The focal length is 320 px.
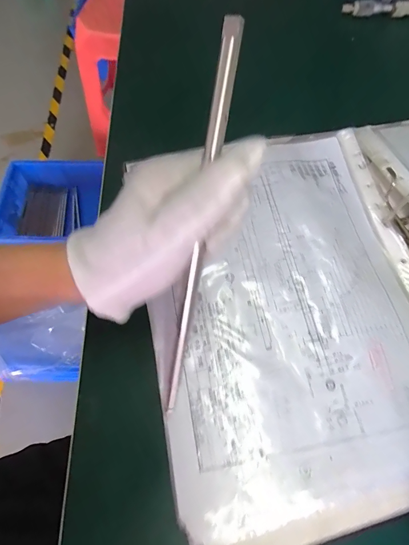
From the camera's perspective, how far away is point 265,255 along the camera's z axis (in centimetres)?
28.7

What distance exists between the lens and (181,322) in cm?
18.7

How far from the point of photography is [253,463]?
0.721ft

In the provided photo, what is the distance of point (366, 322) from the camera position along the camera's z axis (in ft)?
0.857

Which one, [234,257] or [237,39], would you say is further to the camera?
[234,257]

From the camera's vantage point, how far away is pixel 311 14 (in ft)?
1.945

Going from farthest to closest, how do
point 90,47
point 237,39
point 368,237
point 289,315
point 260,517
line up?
point 90,47 → point 368,237 → point 289,315 → point 260,517 → point 237,39

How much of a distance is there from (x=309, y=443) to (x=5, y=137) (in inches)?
58.86

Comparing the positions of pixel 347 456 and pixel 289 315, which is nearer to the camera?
pixel 347 456

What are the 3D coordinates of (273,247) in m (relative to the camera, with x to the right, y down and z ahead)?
(0.062, -0.022, 0.290)

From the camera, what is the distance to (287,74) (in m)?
0.661

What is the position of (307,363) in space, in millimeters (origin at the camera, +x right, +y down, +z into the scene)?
(79, 70, 249)

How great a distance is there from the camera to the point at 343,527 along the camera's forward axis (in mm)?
210

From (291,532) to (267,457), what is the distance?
4.5cm

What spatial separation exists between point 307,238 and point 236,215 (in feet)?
0.526

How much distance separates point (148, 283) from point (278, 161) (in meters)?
0.224

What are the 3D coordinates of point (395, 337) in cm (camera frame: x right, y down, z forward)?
(15.0, 5.2, 25.5)

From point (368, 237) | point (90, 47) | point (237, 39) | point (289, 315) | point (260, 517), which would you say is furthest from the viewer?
point (90, 47)

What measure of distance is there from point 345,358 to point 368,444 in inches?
2.34

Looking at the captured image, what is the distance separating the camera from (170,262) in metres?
0.156

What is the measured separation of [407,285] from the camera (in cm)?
28.1

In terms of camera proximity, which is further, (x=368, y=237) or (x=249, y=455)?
(x=368, y=237)
